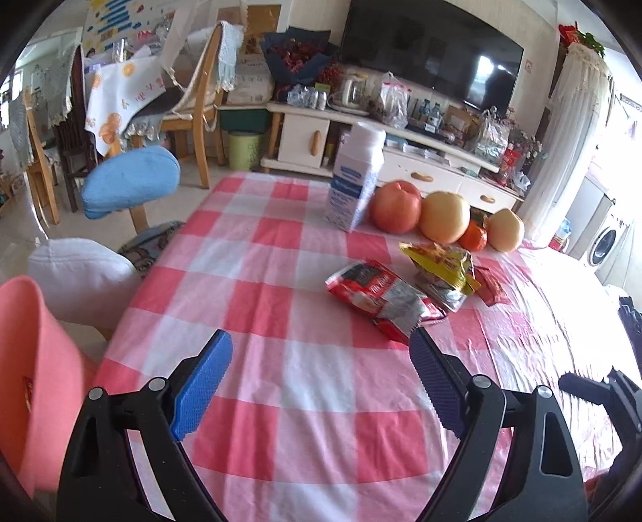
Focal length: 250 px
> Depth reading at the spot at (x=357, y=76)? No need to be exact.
Close to 45 in.
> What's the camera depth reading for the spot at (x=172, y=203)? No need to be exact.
The camera is 43 in from the spot at (x=172, y=203).
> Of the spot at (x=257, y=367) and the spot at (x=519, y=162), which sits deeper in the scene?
The spot at (x=519, y=162) is further.
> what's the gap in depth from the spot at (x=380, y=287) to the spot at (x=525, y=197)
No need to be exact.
About 42 in.
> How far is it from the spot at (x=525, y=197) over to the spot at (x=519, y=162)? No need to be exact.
The distance is about 10 in.
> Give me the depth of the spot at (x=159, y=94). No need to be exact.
Approximately 30 in.
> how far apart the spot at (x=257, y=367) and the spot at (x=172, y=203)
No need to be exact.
That's roughly 49 in.
